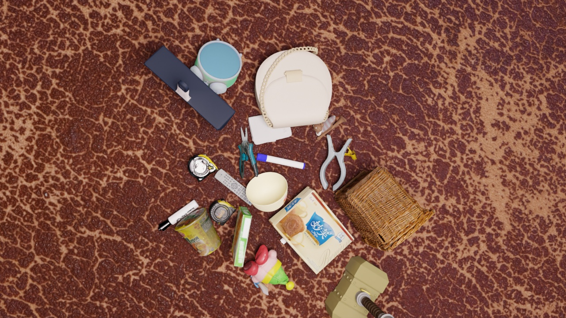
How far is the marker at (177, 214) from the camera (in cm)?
113.7
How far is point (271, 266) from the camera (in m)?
1.103
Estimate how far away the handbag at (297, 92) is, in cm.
114.0
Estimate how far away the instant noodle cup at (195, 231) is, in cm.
112.0
